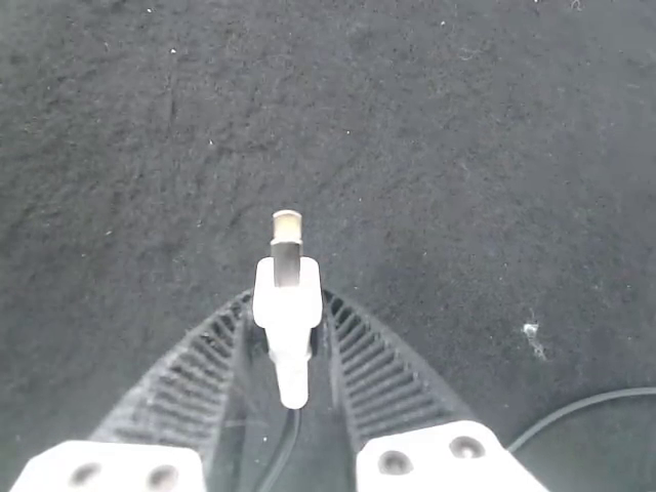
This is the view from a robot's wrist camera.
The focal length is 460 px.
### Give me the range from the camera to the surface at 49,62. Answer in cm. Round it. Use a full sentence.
The surface at 49,62 sits 20 cm from the camera.

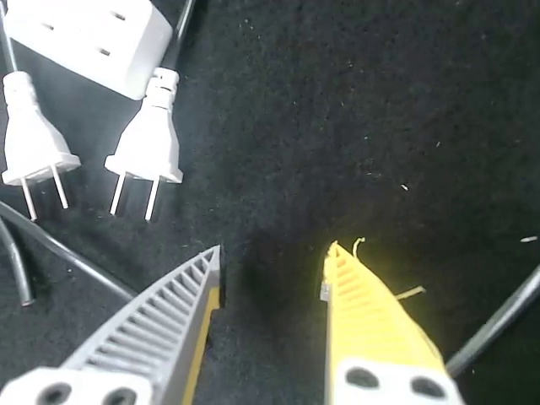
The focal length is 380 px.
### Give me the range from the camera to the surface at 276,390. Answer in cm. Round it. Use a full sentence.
The surface at 276,390 sits 13 cm from the camera.

